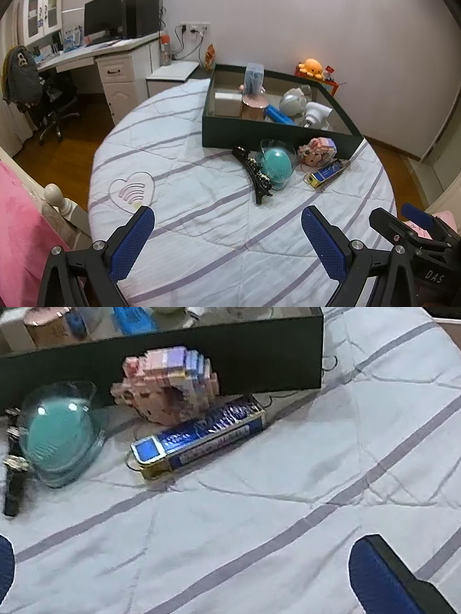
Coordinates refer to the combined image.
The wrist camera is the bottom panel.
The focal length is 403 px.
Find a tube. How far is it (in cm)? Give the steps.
Location: (200, 438)
Edge pixels: (188, 420), (204, 456)
Apparent size = sqrt((204 - 188)^2 + (456 - 420)^2) = 39 px
Real size ≈ 2.2 cm
Depth = focal length * real size / apparent size = 403 * 2.2 / 39 = 22.7 cm
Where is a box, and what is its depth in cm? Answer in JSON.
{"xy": [115, 361], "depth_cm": 24.8}
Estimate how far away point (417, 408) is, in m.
0.217
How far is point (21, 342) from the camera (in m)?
0.343
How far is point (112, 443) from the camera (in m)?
0.254
